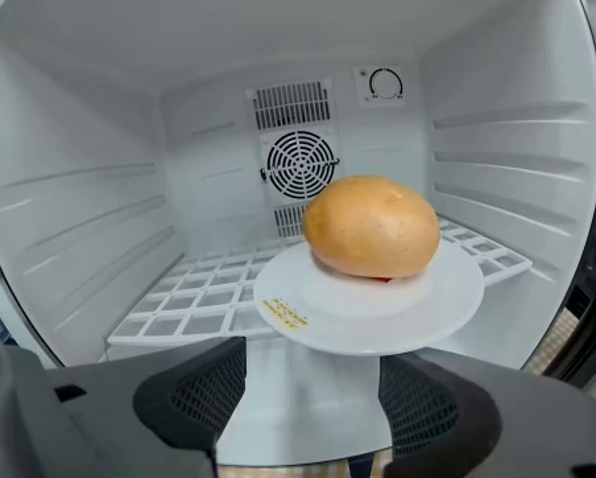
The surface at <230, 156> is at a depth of 23.3 centimetres.
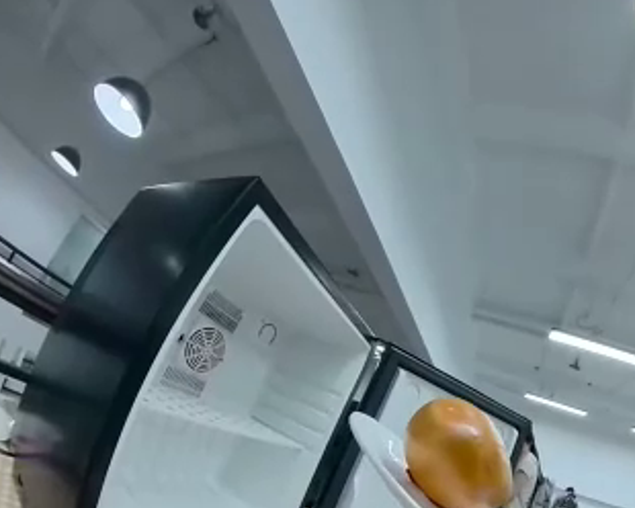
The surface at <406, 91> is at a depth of 196.4 centimetres.
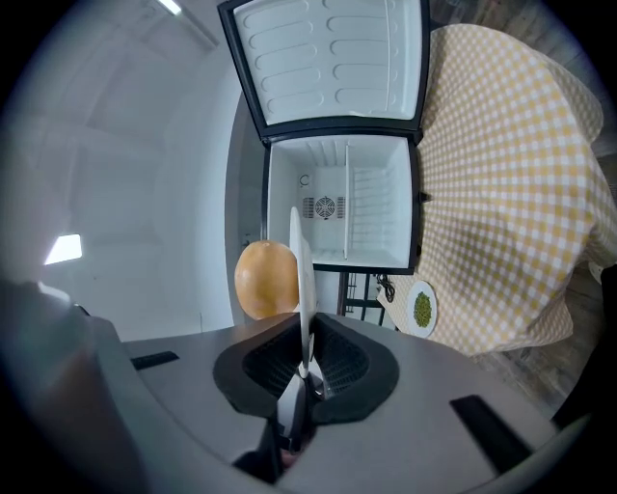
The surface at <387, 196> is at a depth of 52.9 centimetres.
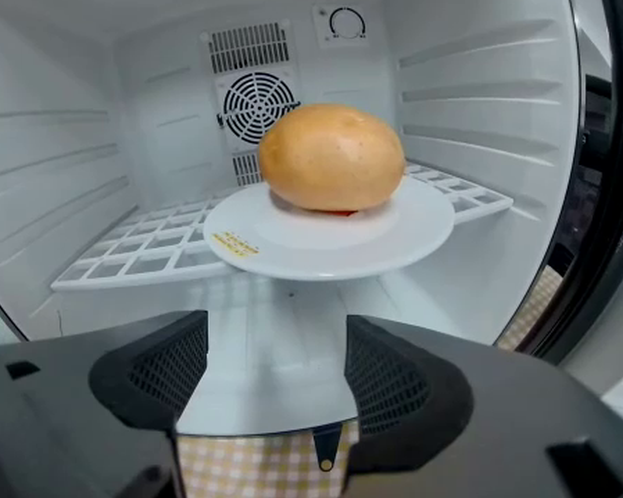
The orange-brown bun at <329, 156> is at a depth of 10.0 centimetres.
